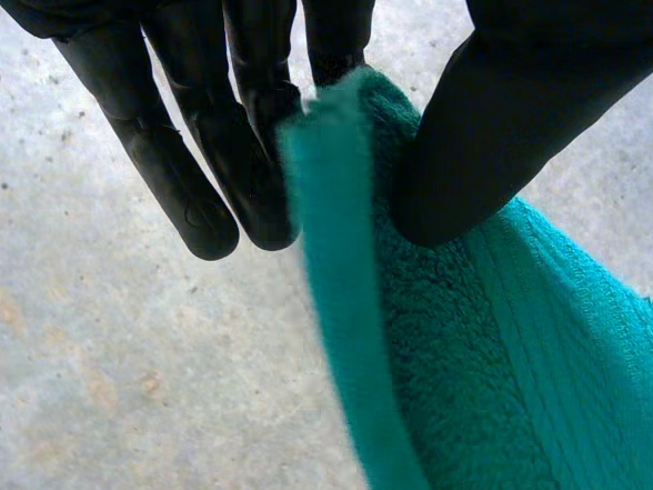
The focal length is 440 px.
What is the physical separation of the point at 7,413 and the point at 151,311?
206mm

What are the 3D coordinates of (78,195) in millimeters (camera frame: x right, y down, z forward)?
(-342, -69, 595)

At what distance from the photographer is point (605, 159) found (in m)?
0.803

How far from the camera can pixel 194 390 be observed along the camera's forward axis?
0.579 metres

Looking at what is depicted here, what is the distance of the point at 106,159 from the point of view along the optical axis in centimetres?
61.5

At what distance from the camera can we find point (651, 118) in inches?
33.07

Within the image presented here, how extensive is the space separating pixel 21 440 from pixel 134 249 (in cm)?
27.0

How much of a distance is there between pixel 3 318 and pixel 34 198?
16.1cm

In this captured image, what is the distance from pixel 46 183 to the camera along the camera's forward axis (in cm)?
58.9

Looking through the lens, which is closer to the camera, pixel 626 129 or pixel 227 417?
pixel 227 417

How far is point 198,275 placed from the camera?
23.91 inches

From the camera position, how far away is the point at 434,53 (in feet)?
2.526

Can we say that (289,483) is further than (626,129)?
No

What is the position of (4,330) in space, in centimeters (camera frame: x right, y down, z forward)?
(-40.6, 10.8, 53.9)

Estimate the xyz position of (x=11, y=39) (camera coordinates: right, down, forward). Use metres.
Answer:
(-0.446, -0.291, 0.613)

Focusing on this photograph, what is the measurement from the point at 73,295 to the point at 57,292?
0.82 inches

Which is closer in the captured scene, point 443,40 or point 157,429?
point 157,429

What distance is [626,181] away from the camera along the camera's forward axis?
31.82 inches

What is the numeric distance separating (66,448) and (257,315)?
0.945 ft

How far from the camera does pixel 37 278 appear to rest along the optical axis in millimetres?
558

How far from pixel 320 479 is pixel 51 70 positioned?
69.7cm
